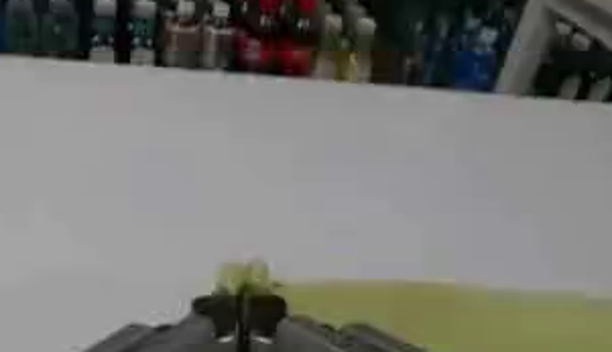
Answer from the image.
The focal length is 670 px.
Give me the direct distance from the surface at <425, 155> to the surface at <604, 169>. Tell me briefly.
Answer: Close to 13.4 centimeters.
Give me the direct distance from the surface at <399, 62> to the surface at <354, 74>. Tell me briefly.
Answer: Close to 9.4 centimeters.
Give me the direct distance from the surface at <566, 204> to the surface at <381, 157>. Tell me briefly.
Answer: Close to 11.7 centimeters.
